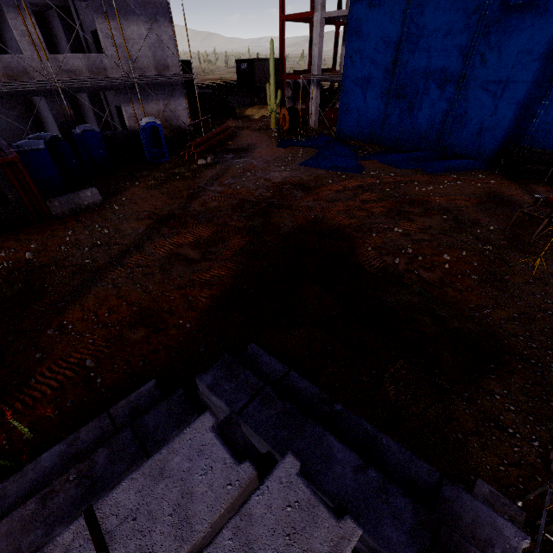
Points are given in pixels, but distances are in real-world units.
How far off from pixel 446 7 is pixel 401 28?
2377mm

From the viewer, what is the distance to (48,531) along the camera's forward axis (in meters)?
3.31

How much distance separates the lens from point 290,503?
5.56ft

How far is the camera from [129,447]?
4.03 m

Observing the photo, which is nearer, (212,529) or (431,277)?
(212,529)

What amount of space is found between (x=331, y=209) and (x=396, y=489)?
10477 mm

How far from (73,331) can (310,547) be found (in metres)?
7.34

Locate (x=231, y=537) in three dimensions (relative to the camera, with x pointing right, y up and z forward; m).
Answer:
(-0.26, -1.49, 1.58)

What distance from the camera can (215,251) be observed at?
9703 mm

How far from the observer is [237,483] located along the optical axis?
1779 mm

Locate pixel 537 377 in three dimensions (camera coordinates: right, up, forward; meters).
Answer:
(5.36, -2.06, 5.67)

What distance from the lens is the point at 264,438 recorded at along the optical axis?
11.1 ft

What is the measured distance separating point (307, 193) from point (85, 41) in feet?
61.3

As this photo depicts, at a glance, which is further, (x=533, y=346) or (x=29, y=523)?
(x=533, y=346)

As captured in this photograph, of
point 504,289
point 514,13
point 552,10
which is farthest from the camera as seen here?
point 514,13

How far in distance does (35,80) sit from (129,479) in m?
21.1

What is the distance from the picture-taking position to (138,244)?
994cm

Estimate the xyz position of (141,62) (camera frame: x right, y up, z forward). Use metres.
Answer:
(-8.60, 13.61, 17.59)

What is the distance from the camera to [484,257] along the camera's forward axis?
29.1 feet

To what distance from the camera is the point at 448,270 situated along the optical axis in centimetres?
841

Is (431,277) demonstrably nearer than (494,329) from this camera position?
No

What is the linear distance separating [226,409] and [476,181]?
16.5m

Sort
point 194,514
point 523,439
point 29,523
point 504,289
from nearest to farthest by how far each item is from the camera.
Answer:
1. point 194,514
2. point 29,523
3. point 523,439
4. point 504,289
